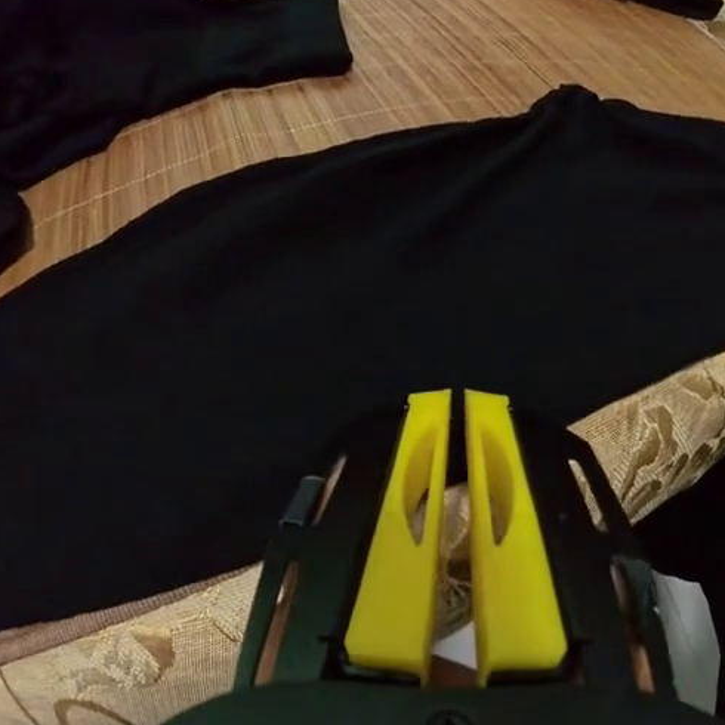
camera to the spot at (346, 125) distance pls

around 35.6 cm

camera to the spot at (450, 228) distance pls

around 29.1 cm

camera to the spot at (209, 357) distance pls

around 25.1 cm

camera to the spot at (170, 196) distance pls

around 30.9 cm

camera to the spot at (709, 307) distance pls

around 27.8 cm

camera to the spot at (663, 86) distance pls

around 45.5 cm

